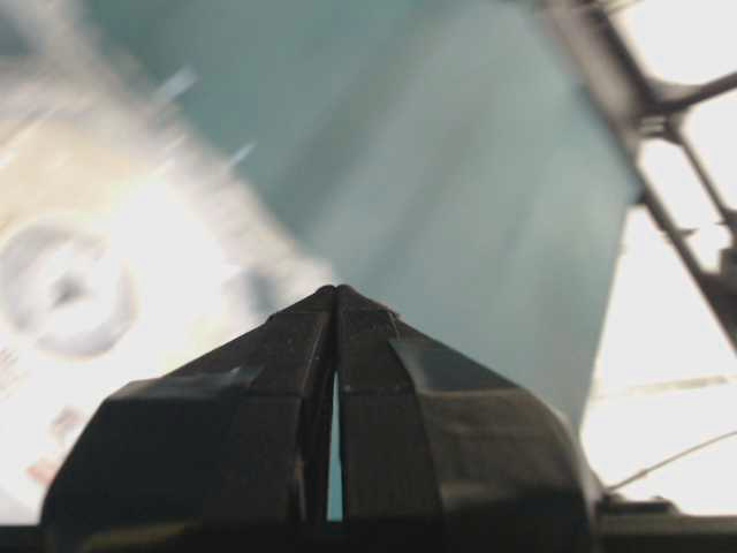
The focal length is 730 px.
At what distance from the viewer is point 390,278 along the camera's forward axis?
0.435 metres

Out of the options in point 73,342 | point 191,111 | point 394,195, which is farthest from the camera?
point 394,195

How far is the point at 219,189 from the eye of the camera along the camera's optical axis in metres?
0.358

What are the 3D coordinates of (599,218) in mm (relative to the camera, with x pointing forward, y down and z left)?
(655, -48, -218)

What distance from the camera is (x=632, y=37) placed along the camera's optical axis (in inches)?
32.64

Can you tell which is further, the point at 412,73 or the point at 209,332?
the point at 412,73

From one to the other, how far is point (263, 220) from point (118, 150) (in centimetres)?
8.1

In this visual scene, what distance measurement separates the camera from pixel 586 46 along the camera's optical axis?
726 millimetres

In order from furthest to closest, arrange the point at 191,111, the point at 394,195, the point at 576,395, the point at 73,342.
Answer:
the point at 576,395 > the point at 394,195 > the point at 191,111 > the point at 73,342

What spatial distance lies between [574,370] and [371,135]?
0.249 m

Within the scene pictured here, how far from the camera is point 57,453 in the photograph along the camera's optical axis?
0.272 metres

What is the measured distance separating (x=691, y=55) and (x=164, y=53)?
72.8cm

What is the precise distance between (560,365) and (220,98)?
0.324 meters

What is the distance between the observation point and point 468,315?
1.578ft

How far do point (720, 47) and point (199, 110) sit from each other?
0.731 meters

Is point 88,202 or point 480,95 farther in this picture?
point 480,95

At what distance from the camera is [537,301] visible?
0.546m

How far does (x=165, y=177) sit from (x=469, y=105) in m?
0.278

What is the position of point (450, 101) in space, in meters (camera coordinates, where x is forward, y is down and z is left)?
(0.524, -0.122, -0.068)

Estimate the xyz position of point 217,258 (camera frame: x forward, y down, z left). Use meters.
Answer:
(0.346, -0.006, 0.065)

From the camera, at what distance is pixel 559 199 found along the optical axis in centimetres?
60.8

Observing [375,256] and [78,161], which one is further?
[375,256]

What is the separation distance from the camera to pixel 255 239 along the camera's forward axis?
0.366 metres
